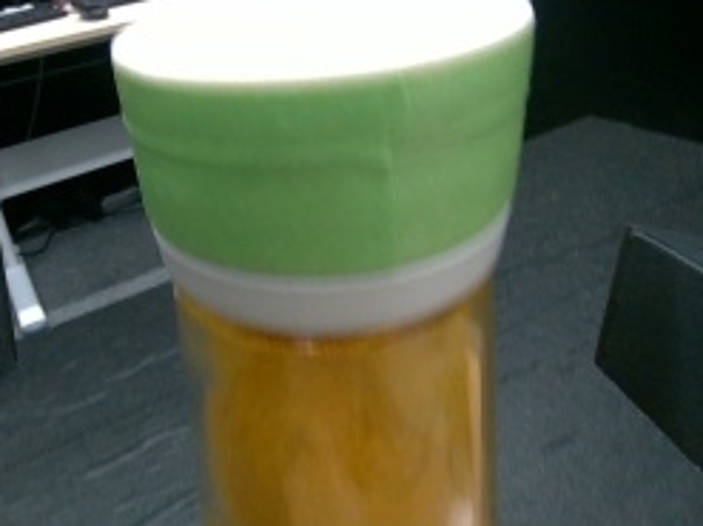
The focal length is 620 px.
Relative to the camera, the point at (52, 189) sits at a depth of 189.7 centimeters.
